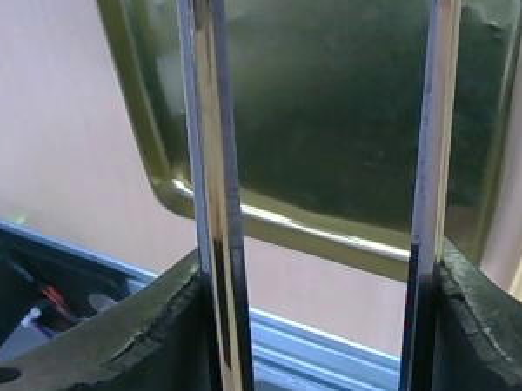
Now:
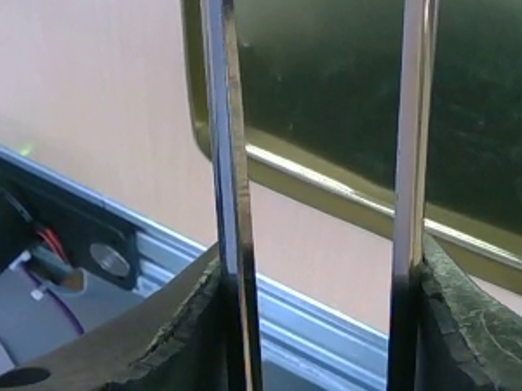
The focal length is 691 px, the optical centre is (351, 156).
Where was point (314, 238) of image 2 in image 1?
[273, 266]
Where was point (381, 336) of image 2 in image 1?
[349, 343]
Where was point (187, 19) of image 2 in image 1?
[131, 98]
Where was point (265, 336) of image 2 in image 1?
[252, 357]
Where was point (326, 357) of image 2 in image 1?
[308, 369]
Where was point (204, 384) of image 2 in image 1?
on the gripper
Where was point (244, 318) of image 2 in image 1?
on the gripper
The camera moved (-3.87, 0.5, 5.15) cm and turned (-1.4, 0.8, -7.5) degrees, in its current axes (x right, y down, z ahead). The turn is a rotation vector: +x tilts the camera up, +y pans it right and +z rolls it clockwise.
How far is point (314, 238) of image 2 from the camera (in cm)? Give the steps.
Same point in image 1: (273, 266)
Lens distortion: small
Corrected for the turn = (273, 266) rotated by (1.4, -0.8, 7.5) degrees = (251, 237)
Shift in x = 251 − 314 = -63 px
Pixels from centre = 251 − 351 = -100 px
Depth = (focal length × move right − pixels from centre × move ahead) / shift = (691 × (-3.87) − (-100) × 5.15) / (-63) = (-2674.17 − (-515)) / (-63) = -2159.17 / (-63) = 34.3 cm
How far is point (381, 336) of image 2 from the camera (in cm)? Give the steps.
Same point in image 1: (349, 343)
Lens distortion: small
Corrected for the turn = (349, 343) rotated by (1.4, -0.8, 7.5) degrees = (316, 323)
Shift in x = 316 − 381 = -65 px
Pixels from centre = 316 − 351 = -35 px
Depth = (focal length × move right − pixels from centre × move ahead) / shift = (691 × (-3.87) − (-35) × 5.15) / (-65) = (-2674.17 − (-180.25)) / (-65) = -2493.92 / (-65) = 38.4 cm
